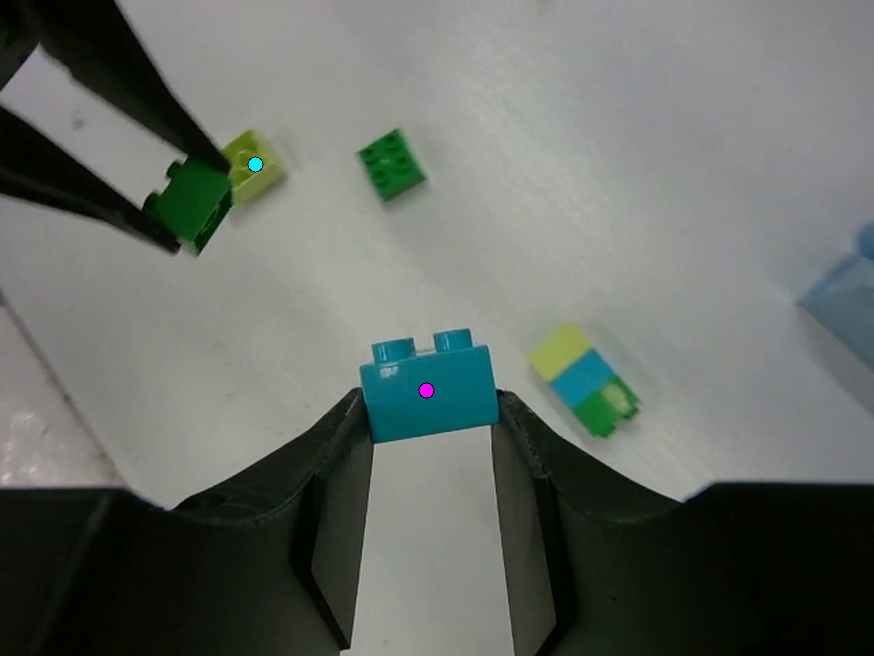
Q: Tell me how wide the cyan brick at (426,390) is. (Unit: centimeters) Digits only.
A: 1.9
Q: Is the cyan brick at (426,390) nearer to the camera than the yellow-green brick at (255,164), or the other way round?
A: cyan brick
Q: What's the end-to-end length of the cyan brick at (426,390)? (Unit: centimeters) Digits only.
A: 3.2
